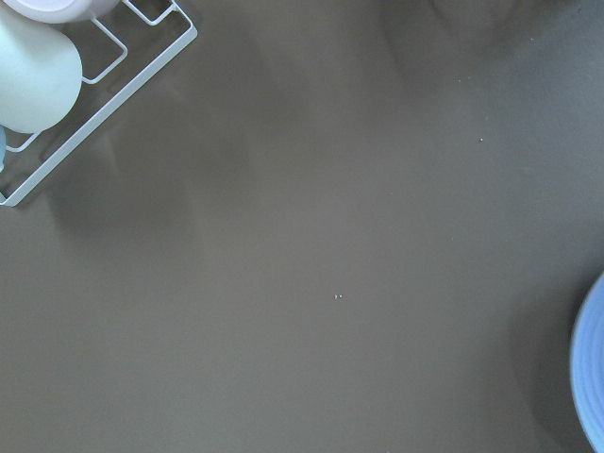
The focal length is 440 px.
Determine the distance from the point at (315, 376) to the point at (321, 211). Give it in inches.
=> 5.4 inches
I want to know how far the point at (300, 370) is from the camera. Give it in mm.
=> 365 millimeters
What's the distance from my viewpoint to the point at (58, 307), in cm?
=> 38.3 centimeters
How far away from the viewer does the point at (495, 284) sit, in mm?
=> 356 millimeters
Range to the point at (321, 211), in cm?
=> 37.0 centimeters
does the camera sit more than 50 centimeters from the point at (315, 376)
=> no
